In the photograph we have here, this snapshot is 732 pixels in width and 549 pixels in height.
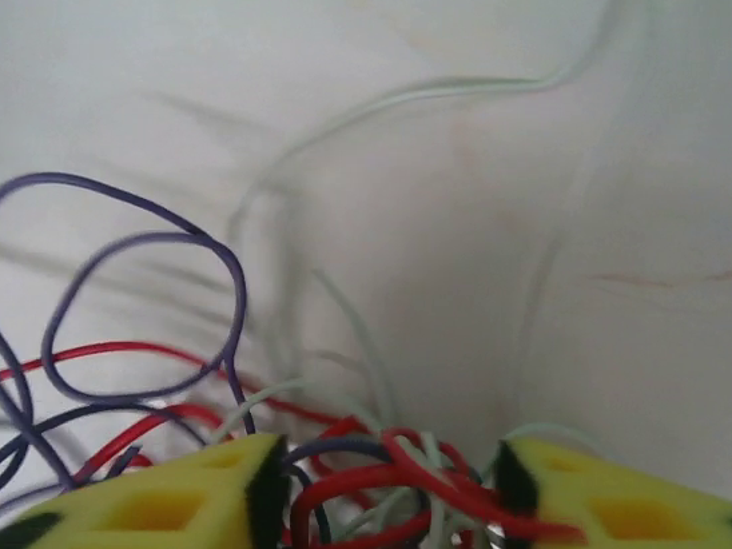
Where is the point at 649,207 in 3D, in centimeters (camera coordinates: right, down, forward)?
(5.7, -1.3, 10.3)

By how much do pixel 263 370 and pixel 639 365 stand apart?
0.08 m

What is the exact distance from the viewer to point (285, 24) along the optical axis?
115mm

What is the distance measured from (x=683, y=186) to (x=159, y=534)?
108mm

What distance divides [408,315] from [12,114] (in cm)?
10.6

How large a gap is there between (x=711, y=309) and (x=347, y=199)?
3.07 inches

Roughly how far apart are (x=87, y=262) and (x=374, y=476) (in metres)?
0.09

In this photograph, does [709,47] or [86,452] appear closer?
[709,47]

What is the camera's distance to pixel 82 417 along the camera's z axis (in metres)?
0.13

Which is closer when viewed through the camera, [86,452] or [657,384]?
[657,384]

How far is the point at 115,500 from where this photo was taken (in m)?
0.07

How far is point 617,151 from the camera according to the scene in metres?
0.10

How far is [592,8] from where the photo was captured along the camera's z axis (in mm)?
103

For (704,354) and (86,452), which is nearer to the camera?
(704,354)

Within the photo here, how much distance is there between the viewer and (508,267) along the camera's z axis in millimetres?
109

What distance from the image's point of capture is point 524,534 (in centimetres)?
7.7

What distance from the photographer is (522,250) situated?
108 mm

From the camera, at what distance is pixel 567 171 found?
0.11 m

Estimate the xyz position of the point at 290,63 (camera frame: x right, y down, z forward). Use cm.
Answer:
(-1.6, -4.6, 11.5)

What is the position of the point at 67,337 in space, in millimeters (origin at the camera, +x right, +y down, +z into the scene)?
(-73, 15, 130)

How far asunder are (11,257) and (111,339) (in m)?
0.03
